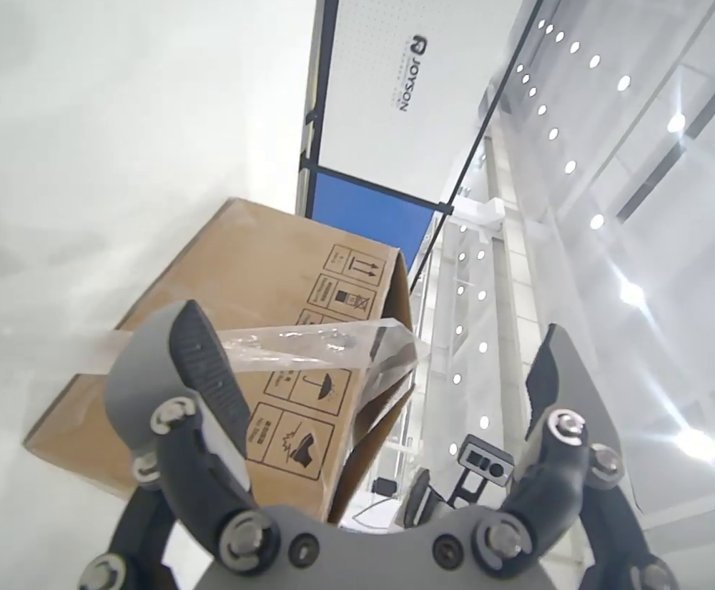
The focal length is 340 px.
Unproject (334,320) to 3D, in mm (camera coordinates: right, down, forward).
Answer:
(-16, 19, 251)

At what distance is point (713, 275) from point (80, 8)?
24.488 ft

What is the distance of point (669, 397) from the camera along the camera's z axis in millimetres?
5288

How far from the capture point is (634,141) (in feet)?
20.883

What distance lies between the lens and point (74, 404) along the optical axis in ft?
0.599

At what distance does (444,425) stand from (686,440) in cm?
445.7

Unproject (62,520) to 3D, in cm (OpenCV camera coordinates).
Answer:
(-19.5, 14.8, 21.4)

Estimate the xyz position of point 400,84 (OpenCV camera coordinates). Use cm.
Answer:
(25.2, -126.0, 205.3)

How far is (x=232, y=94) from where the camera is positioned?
27.1 centimetres

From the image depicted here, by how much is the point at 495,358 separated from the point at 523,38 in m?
7.238

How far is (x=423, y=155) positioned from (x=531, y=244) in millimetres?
6921

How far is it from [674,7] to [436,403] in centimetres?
895.4

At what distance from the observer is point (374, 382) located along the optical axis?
0.767 ft

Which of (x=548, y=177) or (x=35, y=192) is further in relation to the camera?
(x=548, y=177)

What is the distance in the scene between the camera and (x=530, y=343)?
25.211 feet

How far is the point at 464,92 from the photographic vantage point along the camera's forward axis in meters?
1.996

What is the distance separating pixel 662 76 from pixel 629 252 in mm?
3217

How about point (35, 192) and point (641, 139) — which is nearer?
point (35, 192)

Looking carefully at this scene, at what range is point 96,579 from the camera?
0.209 ft

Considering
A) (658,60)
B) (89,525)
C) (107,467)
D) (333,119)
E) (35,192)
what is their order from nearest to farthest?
(35,192) → (107,467) → (89,525) → (333,119) → (658,60)

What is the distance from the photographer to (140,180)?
20.6 centimetres

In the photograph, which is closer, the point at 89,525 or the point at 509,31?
the point at 89,525

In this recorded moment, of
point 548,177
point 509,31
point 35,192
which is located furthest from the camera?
point 548,177
